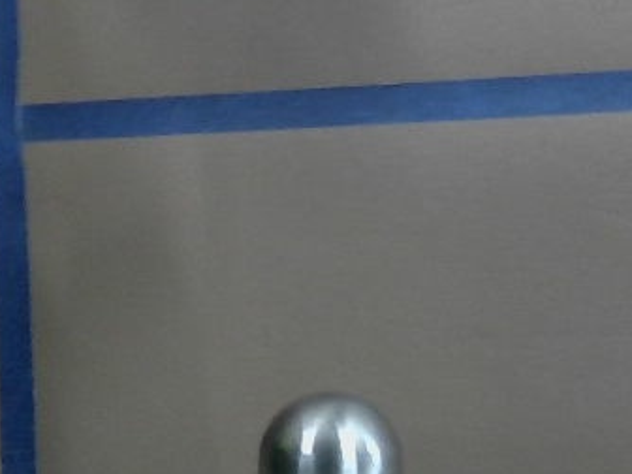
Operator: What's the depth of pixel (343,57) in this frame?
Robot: It's 21.2 centimeters away.
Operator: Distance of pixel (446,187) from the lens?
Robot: The depth is 20.9 centimeters.
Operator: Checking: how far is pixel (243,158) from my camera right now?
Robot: That's 21.2 centimeters.
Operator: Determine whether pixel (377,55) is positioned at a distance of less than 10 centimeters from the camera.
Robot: nope
